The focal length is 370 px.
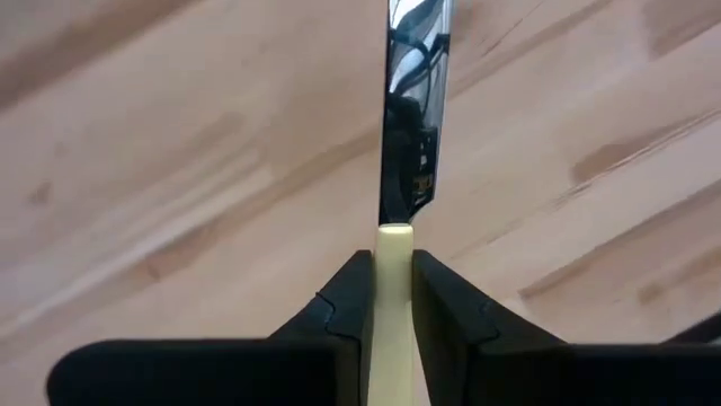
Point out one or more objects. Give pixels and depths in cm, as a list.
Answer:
- cream-handled knife (411, 134): 9.9 cm

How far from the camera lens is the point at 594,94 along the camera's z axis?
0.657 feet

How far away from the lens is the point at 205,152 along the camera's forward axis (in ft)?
0.589

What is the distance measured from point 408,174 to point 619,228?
19.2 cm

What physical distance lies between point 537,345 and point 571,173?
186mm

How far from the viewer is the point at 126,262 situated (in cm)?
18.9

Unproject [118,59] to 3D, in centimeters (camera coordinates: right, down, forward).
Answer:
(-11.1, -6.7, 16.4)

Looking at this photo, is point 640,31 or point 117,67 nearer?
point 117,67

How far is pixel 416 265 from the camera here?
9.4 centimetres

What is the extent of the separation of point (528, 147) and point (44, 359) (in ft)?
0.954

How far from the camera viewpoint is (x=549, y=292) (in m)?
0.228

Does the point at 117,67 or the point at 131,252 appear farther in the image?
the point at 131,252

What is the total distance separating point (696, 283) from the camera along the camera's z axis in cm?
24.2

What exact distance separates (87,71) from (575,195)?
261 mm

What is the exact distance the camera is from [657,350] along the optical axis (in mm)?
35

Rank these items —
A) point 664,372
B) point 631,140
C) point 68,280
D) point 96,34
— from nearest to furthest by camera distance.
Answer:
1. point 664,372
2. point 96,34
3. point 68,280
4. point 631,140

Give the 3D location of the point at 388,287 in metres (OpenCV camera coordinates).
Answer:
(0.007, 0.021, 0.097)

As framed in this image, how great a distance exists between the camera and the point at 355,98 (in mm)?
184
